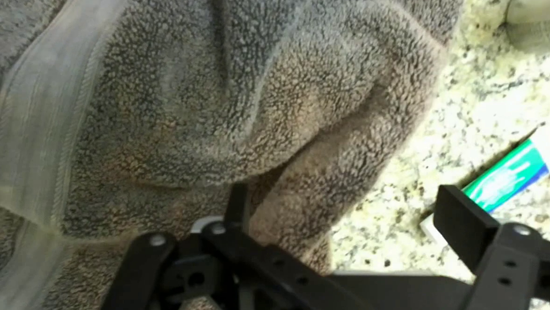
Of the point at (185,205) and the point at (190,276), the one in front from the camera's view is the point at (190,276).
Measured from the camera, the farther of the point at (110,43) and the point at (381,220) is the point at (381,220).
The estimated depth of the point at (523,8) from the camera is 22.0 cm.
